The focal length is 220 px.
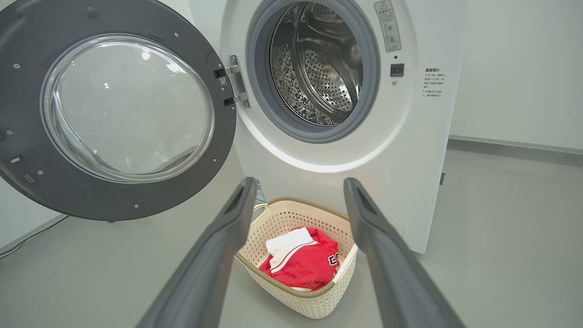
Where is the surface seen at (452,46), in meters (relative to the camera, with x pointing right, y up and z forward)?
(0.247, 0.198, 0.326)

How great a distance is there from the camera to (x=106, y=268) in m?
0.76

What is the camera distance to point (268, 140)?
2.200 feet

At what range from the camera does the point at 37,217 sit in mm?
994

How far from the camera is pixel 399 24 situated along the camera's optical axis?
36.3 cm

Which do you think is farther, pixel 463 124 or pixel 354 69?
pixel 463 124

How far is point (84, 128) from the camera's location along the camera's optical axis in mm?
399

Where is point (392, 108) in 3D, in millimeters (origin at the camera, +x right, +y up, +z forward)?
(202, 136, 434)

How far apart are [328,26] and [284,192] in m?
0.46

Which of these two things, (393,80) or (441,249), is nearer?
(393,80)

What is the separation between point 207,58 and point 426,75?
1.531ft

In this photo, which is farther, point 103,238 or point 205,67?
point 103,238

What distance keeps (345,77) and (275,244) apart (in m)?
0.47

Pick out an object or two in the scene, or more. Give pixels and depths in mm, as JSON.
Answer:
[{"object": "white washing machine", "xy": [328, 169], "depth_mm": 589}, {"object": "cream basket", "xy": [295, 300], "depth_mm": 467}, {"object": "white wall", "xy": [514, 68], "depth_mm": 717}]

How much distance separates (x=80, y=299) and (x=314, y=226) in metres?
0.75

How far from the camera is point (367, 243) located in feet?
0.27

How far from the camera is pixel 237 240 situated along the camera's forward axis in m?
0.09

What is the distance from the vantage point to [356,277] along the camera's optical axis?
1.916 feet
